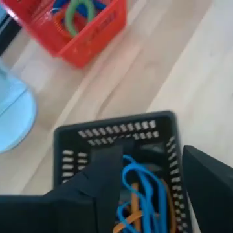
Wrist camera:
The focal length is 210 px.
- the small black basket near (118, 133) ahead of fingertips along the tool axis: 9.2 centimeters
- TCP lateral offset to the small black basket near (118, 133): 2.5 centimeters to the left
